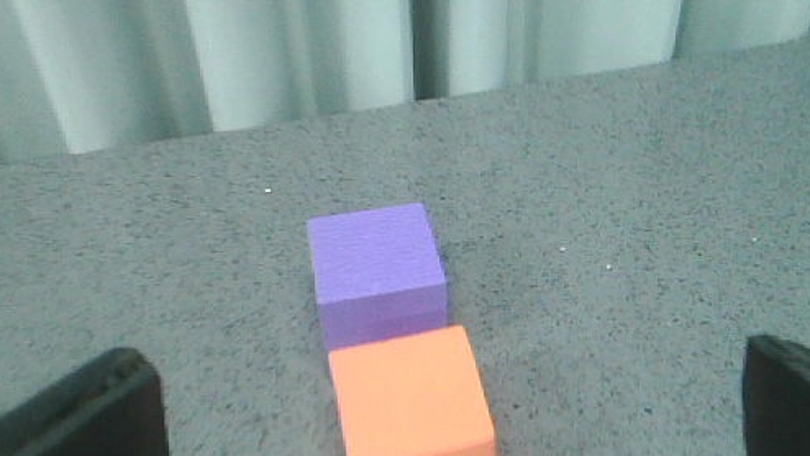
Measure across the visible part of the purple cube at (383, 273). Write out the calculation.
True size ≈ 6.0 cm
Edges: (316, 285), (442, 264)
Size in the image = √((442 - 316)² + (285 - 264)²) = 128 px
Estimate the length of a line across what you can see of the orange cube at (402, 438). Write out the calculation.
True size ≈ 5.7 cm
Edges: (346, 450), (491, 421)
Size in the image = √((491 - 346)² + (450 - 421)²) = 148 px
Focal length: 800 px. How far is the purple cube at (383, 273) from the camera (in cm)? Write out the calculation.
Depth = focal length × true size / size in the image = 800 × 6.0 / 128 = 37.5 cm
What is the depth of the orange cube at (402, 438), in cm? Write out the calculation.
Depth = focal length × true size / size in the image = 800 × 5.7 / 148 = 30.8 cm
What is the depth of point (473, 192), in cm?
51.4
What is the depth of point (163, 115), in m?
0.595
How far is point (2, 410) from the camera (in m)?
0.394
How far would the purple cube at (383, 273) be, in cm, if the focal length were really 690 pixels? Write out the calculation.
Depth = focal length × true size / size in the image = 690 × 6.0 / 128 = 32.3 cm
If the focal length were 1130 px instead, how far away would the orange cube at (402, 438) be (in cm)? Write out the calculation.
Depth = focal length × true size / size in the image = 1130 × 5.7 / 148 = 43.5 cm
